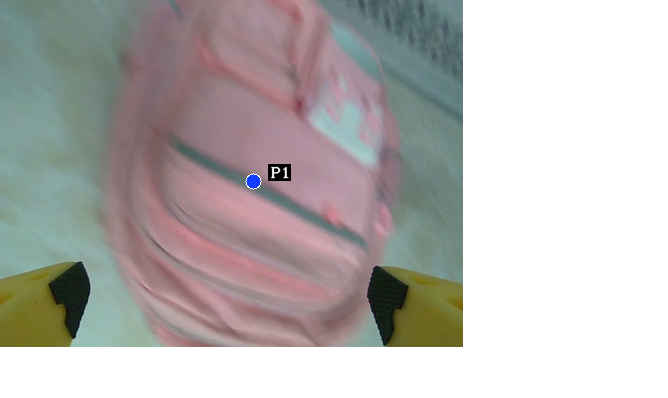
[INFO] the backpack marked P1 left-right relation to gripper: Right.
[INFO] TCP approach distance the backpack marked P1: 16 cm.
